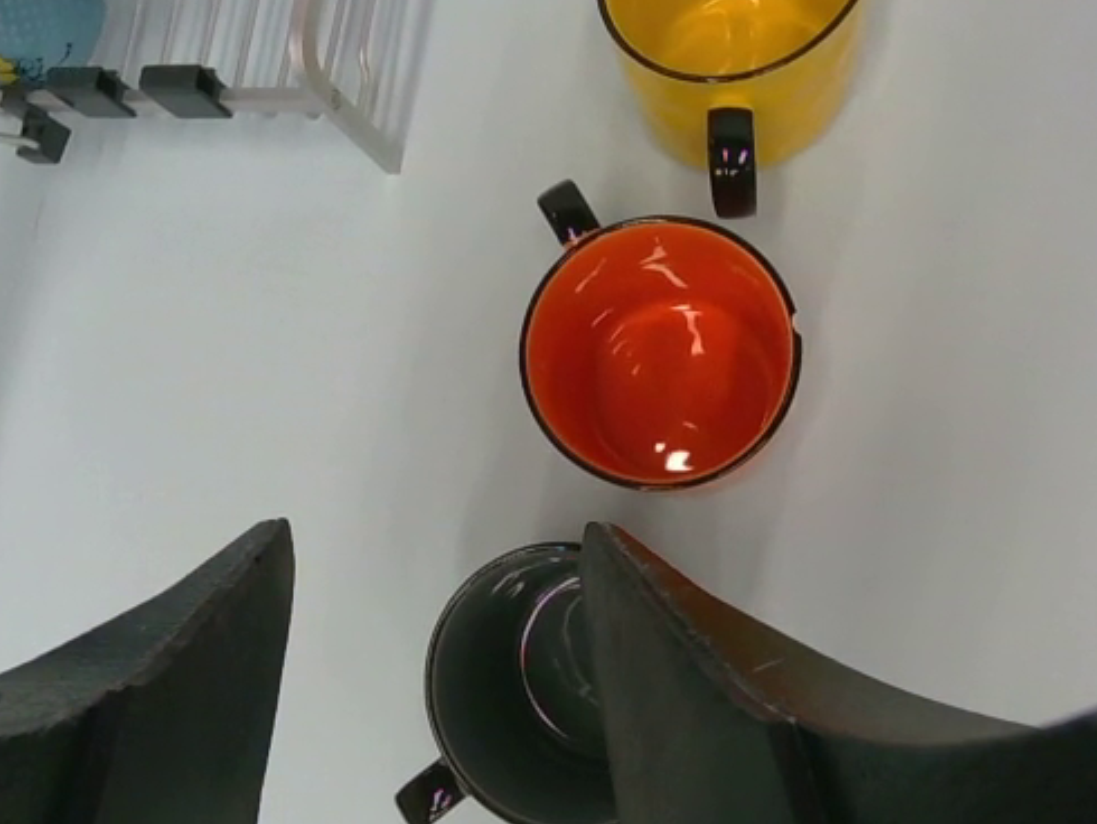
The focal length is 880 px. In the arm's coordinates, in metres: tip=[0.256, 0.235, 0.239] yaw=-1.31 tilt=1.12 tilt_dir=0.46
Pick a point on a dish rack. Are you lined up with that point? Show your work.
Dish rack: pixel (265, 3)
Going straight down, the gripper lands at: (652, 578)
Offset right in the picture ~ -0.178 m
Offset up in the picture ~ 0.297 m
Picture right, in the arm's axes = (cos(yaw), sin(yaw)) = (cos(-1.31), sin(-1.31)) = (0.258, -0.966)
Picture up, in the arm's axes = (-sin(yaw), cos(yaw)) = (0.966, 0.258)
Move = offset right * picture right + offset up * picture up = -0.178 * (0.258, -0.966) + 0.297 * (0.966, 0.258) = (0.241, 0.249) m
Goal = tip + move = (0.256, 0.235) + (0.241, 0.249) = (0.497, 0.484) m
Length of the move = sqrt(0.241**2 + 0.249**2) = 0.347 m
Lined up (within 0.02 m)? 0.347 >= 0.02, so no
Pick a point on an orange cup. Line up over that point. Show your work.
Orange cup: pixel (659, 332)
Going straight down, the gripper lands at: (652, 578)
Offset right in the picture ~ 0.011 m
Offset up in the picture ~ 0.093 m
Picture right, in the arm's axes = (cos(yaw), sin(yaw)) = (cos(-1.31), sin(-1.31)) = (0.258, -0.966)
Picture up, in the arm's axes = (-sin(yaw), cos(yaw)) = (0.966, 0.258)
Move = offset right * picture right + offset up * picture up = 0.011 * (0.258, -0.966) + 0.093 * (0.966, 0.258) = (0.093, 0.013) m
Goal = tip + move = (0.256, 0.235) + (0.093, 0.013) = (0.349, 0.248) m
Length of the move = sqrt(0.093**2 + 0.013**2) = 0.094 m
Lined up before the move (within 0.02 m)? 0.094 >= 0.02, so no
